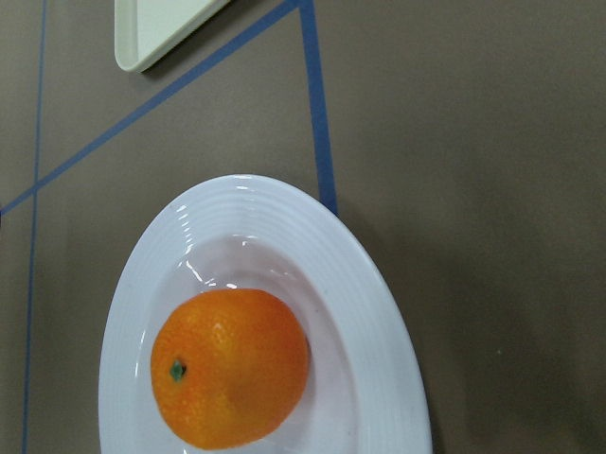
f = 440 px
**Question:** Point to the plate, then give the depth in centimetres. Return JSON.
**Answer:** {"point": [379, 350], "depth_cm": 16}

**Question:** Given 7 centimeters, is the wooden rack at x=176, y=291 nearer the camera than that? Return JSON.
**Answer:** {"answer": null}

